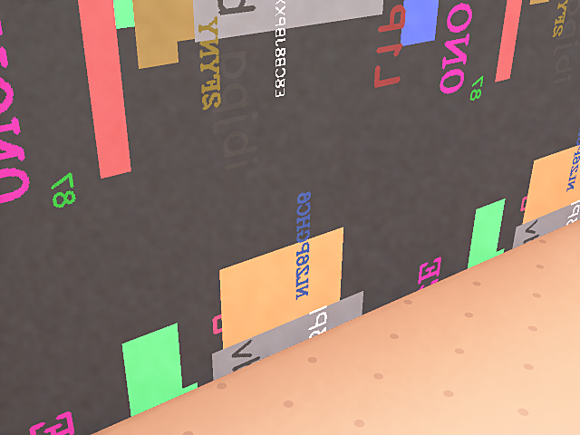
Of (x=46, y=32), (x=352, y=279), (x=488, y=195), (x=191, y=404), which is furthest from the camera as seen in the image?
(x=488, y=195)

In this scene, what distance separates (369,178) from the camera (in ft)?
0.651

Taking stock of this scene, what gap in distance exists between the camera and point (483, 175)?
23.0cm

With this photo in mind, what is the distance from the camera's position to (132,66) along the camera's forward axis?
0.143 metres

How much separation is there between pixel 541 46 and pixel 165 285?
141 millimetres

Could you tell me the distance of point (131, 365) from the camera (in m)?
0.174

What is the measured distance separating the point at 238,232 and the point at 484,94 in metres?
0.091

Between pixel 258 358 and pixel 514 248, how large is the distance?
114 mm

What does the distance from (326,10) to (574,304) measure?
0.428ft

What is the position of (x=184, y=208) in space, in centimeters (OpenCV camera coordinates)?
(-2.5, -0.2, 16.5)

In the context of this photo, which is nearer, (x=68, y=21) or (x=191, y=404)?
(x=68, y=21)

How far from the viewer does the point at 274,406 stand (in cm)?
18.5

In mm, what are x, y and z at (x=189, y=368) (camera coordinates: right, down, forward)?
(-27, 40, 186)

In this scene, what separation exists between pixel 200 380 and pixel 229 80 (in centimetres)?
8.2

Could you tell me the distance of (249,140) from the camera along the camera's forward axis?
0.168m

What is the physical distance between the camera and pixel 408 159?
0.205 metres

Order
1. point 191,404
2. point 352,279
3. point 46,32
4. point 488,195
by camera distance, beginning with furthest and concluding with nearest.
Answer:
point 488,195 → point 352,279 → point 191,404 → point 46,32

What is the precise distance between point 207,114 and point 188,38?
0.018m

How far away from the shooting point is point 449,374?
197mm

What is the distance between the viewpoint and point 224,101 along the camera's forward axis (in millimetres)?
160

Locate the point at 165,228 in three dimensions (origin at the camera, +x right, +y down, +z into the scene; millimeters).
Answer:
(-29, 3, 164)

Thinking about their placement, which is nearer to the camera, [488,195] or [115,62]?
[115,62]

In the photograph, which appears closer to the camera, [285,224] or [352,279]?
[285,224]
